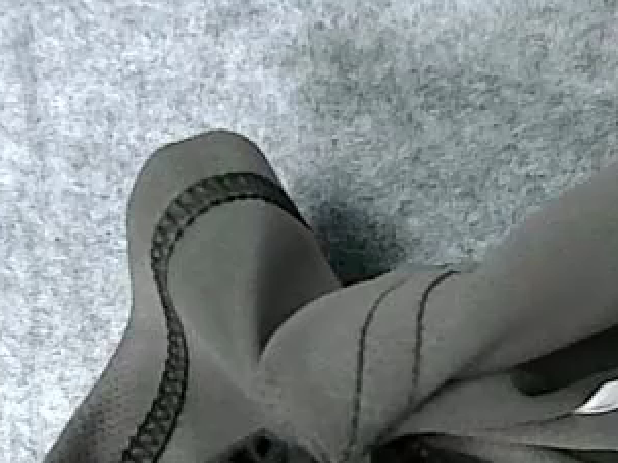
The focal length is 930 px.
Looking at this photo, what's the depth of pixel (209, 31), in m? A rough figure will do. Just the number.
Answer:
0.20
How far is pixel (492, 76) away from pixel (119, 92), in m? A rough figure will do. Just the number.
Answer:
0.08
From the camera, how far is pixel (484, 147), in m? A rough figure will do. Just the number.
Answer:
0.20
From where this photo was taken, how far away is pixel (68, 374), in m? A rough figure will do. Just the number.
Answer:
0.23
